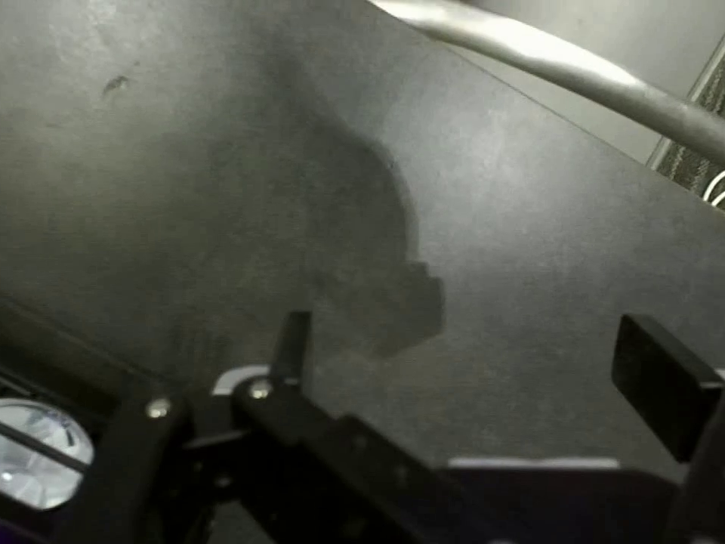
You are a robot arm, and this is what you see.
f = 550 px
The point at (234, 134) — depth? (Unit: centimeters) About 25.5 centimeters.
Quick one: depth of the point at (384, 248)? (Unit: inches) I'd say 10.6 inches.
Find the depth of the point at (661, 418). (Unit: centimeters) Approximately 13.6 centimeters.
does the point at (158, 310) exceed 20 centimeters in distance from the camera Yes
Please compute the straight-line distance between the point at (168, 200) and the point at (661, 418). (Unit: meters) Approximately 0.216 meters.
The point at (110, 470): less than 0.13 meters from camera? Yes
